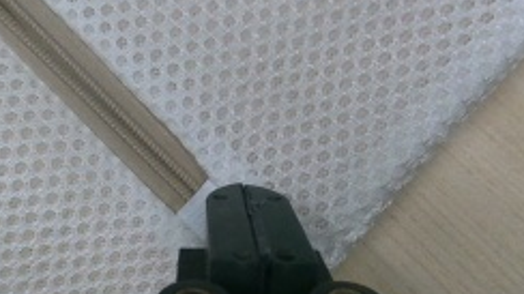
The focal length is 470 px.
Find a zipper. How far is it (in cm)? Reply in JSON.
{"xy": [74, 59], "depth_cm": 12.1}
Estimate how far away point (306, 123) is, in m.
0.110
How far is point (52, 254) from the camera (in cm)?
11.8
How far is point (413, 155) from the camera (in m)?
0.107
